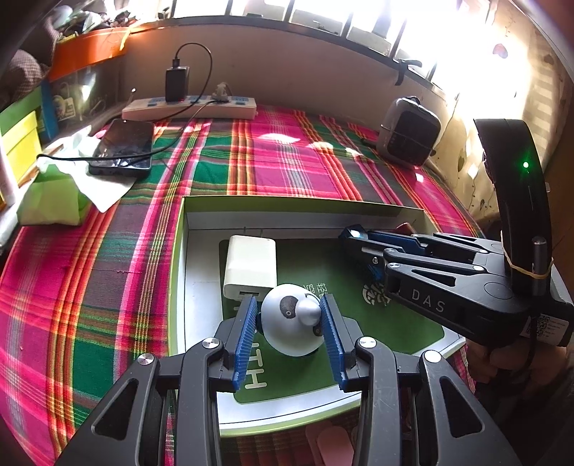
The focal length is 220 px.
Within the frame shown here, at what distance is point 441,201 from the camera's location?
34.4 centimetres

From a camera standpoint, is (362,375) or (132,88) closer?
(362,375)

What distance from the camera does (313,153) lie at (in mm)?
308

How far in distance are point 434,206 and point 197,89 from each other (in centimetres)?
56.5

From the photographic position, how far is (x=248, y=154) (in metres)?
0.263

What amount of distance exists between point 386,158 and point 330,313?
38.6 centimetres

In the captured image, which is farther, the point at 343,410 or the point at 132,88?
the point at 132,88

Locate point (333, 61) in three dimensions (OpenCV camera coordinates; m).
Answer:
(0.113, -0.433, 0.386)

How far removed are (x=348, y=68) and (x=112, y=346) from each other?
0.635 meters

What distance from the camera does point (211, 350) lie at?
73mm

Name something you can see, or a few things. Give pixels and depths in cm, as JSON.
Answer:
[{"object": "white charger", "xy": [251, 265], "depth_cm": 13.7}, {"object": "round white panda toy", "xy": [287, 332], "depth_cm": 11.1}, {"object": "cabled phone", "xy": [122, 149], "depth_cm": 18.9}, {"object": "power strip", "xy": [190, 108], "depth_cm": 30.3}]

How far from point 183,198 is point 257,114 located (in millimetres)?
317

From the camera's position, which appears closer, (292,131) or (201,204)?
(201,204)

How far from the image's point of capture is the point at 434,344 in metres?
0.148

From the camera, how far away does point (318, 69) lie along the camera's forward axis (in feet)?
1.316

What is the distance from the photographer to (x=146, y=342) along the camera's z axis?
0.108m

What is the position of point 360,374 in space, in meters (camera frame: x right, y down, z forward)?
(0.026, 0.046, 0.065)

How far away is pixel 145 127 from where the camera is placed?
249 millimetres
